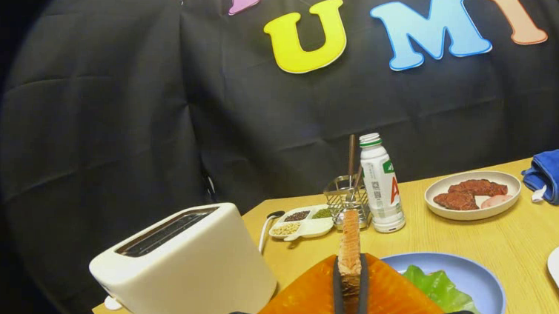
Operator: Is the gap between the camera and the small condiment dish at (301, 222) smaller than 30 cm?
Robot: No
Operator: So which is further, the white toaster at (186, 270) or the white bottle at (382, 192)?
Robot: white bottle
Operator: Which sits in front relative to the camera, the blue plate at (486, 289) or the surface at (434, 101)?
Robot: blue plate at (486, 289)
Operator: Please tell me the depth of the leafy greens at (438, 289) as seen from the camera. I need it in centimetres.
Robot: 17.5
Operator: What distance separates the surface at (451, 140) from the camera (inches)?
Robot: 22.6
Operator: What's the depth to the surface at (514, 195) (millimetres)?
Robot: 253
